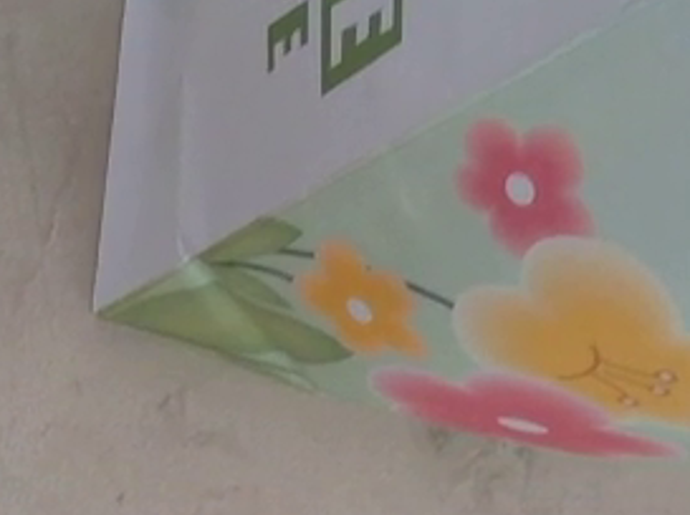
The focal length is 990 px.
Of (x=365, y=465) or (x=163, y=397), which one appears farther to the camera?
(x=365, y=465)

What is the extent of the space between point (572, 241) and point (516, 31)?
0.034 meters

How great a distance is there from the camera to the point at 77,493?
25.4 centimetres

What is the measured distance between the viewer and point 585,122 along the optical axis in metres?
0.149

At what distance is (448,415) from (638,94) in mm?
111

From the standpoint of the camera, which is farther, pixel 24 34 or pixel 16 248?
pixel 24 34

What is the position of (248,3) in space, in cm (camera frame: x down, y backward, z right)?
(-5.7, -23.2, -2.2)

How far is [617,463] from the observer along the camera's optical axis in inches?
14.03

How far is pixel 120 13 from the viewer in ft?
1.017

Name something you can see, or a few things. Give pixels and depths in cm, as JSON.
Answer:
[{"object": "bag", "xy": [650, 104], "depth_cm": 14.1}]

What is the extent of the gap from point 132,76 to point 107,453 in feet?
0.365

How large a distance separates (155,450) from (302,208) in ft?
0.348

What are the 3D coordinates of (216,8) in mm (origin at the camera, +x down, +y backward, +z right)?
(-60, -249, -32)

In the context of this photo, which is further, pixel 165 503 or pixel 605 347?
pixel 165 503

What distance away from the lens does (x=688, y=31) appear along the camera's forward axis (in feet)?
0.437

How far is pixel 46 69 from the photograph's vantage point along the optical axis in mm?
291

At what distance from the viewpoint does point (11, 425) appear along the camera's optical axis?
0.251 m

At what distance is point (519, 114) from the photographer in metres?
0.155
